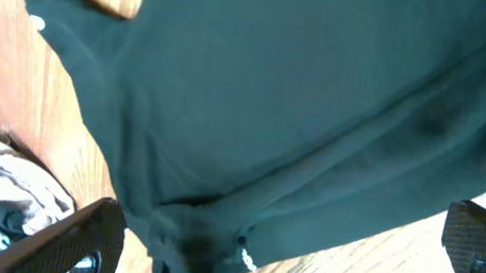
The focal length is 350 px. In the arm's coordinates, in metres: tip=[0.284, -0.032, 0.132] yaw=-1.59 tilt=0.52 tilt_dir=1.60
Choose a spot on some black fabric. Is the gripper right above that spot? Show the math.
Black fabric: pixel (364, 65)
Going straight down, the gripper lands at: (403, 59)
Error right in the picture ≈ -0.024 m
Error up in the picture ≈ -0.009 m
Picture right, in the arm's axes = (cos(yaw), sin(yaw)) = (cos(-1.59), sin(-1.59)) = (-0.019, -1.000)
Picture up, in the arm's axes = (-sin(yaw), cos(yaw)) = (1.000, -0.019)
Move = error right × picture right + error up × picture up = -0.024 × (-0.019, -1.000) + (-0.009) × (1.000, -0.019) = (-0.009, 0.024) m
New position = tip + move = (0.284, -0.032) + (-0.009, 0.024) = (0.275, -0.008) m
Distance to move = √((-0.009)² + 0.024²) = 0.026 m
Lined up (within 0.02 m)? 0.026 ≥ 0.02, so no
